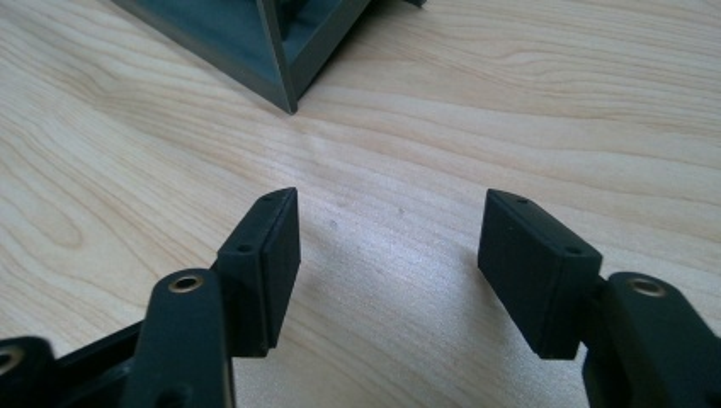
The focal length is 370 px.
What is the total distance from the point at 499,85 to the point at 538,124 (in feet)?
0.080

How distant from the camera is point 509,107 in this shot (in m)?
0.144

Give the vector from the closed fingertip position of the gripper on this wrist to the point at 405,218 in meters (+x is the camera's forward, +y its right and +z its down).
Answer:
(0.010, 0.006, -0.002)

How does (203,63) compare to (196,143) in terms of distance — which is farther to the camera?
(203,63)

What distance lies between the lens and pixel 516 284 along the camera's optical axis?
81 mm

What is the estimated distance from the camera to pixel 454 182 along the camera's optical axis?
12.8 cm

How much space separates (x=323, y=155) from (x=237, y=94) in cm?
5.4

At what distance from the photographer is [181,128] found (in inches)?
5.99

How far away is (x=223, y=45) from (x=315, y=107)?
0.047 m

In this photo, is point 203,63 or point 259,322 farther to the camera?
point 203,63

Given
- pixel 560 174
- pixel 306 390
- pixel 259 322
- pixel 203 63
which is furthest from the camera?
pixel 203 63

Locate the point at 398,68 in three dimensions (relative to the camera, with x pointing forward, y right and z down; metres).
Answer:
(0.160, 0.017, -0.059)

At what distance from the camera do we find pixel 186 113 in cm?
15.7

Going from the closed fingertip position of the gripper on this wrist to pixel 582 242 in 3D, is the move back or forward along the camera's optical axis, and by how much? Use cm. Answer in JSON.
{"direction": "back", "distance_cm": 4.1}

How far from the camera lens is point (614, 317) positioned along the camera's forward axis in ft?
0.201

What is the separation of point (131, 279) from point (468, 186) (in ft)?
0.378

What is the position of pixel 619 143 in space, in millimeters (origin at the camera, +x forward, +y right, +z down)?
(131, 93, -21)

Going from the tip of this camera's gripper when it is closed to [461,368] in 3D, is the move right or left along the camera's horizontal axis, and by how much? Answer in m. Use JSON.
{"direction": "right", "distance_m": 0.018}

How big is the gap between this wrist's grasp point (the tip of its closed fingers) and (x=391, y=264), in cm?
1.2

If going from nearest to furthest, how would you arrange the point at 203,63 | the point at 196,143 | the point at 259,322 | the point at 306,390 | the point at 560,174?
the point at 259,322 → the point at 306,390 → the point at 560,174 → the point at 196,143 → the point at 203,63

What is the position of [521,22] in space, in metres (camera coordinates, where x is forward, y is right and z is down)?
(0.171, 0.075, -0.084)

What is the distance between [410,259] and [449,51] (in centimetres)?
10.1

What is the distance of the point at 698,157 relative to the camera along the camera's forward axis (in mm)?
125

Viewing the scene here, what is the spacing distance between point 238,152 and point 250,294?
0.085 m

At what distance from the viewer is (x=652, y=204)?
118 millimetres

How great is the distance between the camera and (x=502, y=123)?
140 mm

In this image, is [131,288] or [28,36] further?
[28,36]
